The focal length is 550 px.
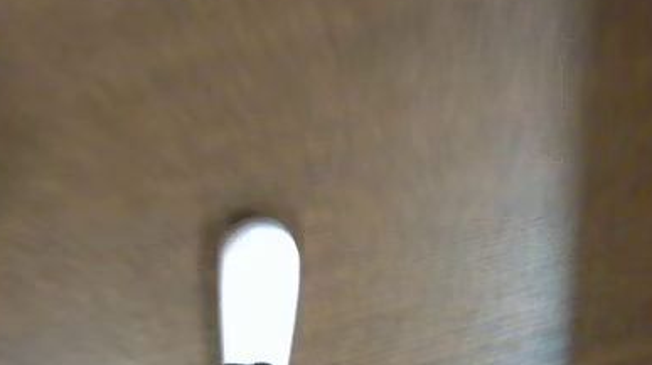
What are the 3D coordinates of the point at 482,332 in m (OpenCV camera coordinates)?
(0.047, 0.045, 0.171)

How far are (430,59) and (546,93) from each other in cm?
3.4

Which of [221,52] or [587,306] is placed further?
[587,306]

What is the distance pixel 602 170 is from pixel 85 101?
0.489 feet

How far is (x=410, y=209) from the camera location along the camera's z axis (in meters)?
0.163

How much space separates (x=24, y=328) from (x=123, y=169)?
5.9 centimetres

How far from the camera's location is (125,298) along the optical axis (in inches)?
6.15

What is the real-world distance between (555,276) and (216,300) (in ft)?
0.331

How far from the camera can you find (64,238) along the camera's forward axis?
15.1cm

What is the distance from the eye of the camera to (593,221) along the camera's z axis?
170 millimetres

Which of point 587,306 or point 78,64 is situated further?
point 587,306

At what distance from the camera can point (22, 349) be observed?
154mm

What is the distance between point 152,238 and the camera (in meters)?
0.155

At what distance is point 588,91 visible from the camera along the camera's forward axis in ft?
0.540

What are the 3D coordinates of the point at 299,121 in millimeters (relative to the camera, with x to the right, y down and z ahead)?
(-8, -17, 155)

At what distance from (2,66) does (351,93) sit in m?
0.098

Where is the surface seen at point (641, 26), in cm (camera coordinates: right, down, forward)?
(8.6, -4.3, 16.4)

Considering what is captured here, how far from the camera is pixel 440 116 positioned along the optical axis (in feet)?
0.525

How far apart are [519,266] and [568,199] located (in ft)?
0.078

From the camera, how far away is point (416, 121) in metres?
0.159
